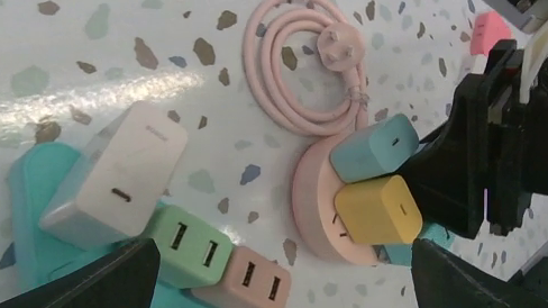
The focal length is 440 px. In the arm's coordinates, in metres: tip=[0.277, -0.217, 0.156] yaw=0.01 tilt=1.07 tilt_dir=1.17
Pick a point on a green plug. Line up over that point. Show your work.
Green plug: pixel (188, 244)
Spot straight below the gripper: (200, 237)
Offset right in the image ≈ -0.007 m
Offset up in the image ≈ -0.003 m
Image right, in the arm's axes = (cos(yaw), sin(yaw)) = (cos(0.01), sin(0.01)) = (1.000, 0.010)
Image up, in the arm's axes = (-sin(yaw), cos(yaw)) = (-0.010, 1.000)
Move = offset right · image right + offset up · image up = -0.007 · (1.000, 0.010) + (-0.003) · (-0.010, 1.000) = (-0.007, -0.003) m
Goal = tip + move = (0.277, -0.217) + (-0.007, -0.003) = (0.270, -0.220) m
Length of the move = √((-0.007)² + (-0.003)²) = 0.008 m
Lined up already (within 0.02 m)? 0.008 < 0.02, so yes
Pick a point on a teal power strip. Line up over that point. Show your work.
Teal power strip: pixel (39, 196)
Spot straight below the gripper: (200, 237)
Offset right in the image ≈ -0.063 m
Offset up in the image ≈ 0.018 m
Image right, in the arm's axes = (cos(yaw), sin(yaw)) = (cos(0.01), sin(0.01)) = (1.000, 0.010)
Image up, in the arm's axes = (-sin(yaw), cos(yaw)) = (-0.010, 1.000)
Move = offset right · image right + offset up · image up = -0.063 · (1.000, 0.010) + 0.018 · (-0.010, 1.000) = (-0.063, 0.017) m
Goal = tip + move = (0.277, -0.217) + (-0.063, 0.017) = (0.214, -0.200) m
Length of the move = √((-0.063)² + 0.017²) = 0.065 m
Lined up already (within 0.02 m)? 0.065 ≥ 0.02, so no
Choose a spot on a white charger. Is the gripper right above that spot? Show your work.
White charger: pixel (115, 182)
Spot straight below the gripper: (200, 237)
Offset right in the image ≈ -0.042 m
Offset up in the image ≈ 0.022 m
Image right, in the arm's axes = (cos(yaw), sin(yaw)) = (cos(0.01), sin(0.01)) = (1.000, 0.010)
Image up, in the arm's axes = (-sin(yaw), cos(yaw)) = (-0.010, 1.000)
Move = offset right · image right + offset up · image up = -0.042 · (1.000, 0.010) + 0.022 · (-0.010, 1.000) = (-0.042, 0.022) m
Goal = tip + move = (0.277, -0.217) + (-0.042, 0.022) = (0.235, -0.195) m
Length of the move = √((-0.042)² + 0.022²) = 0.047 m
Lined up (within 0.02 m)? 0.047 ≥ 0.02, so no
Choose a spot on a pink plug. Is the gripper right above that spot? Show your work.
Pink plug: pixel (249, 284)
Spot straight below the gripper: (200, 237)
Offset right in the image ≈ 0.026 m
Offset up in the image ≈ -0.024 m
Image right, in the arm's axes = (cos(yaw), sin(yaw)) = (cos(0.01), sin(0.01)) = (1.000, 0.010)
Image up, in the arm's axes = (-sin(yaw), cos(yaw)) = (-0.010, 1.000)
Move = offset right · image right + offset up · image up = 0.026 · (1.000, 0.010) + (-0.024) · (-0.010, 1.000) = (0.026, -0.024) m
Goal = tip + move = (0.277, -0.217) + (0.026, -0.024) = (0.303, -0.241) m
Length of the move = √(0.026² + (-0.024)²) = 0.035 m
Lined up (within 0.02 m)? 0.035 ≥ 0.02, so no
